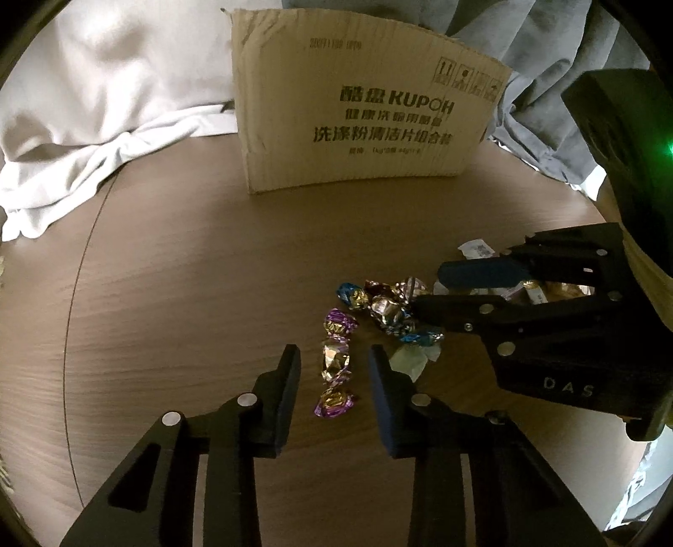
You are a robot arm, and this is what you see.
> Point (356, 87) is how far from the camera?
[a] 8.5 inches
[b] 13.5 inches
[c] 3.3 inches
[d] 5.3 inches
d
> what is distance of point (357, 459) to the camera
[a] 4.4 inches
[b] 7.0 inches
a
> Given 2 inches, is point (140, 399) nearer the camera than that?
[a] No
[b] Yes
a
> What's the depth of point (322, 188) in this frame?
[a] 8.3 inches
[b] 15.7 inches
a
> Point (291, 181) is how far from the camera?
[a] 13.6 inches
[b] 7.8 inches
b
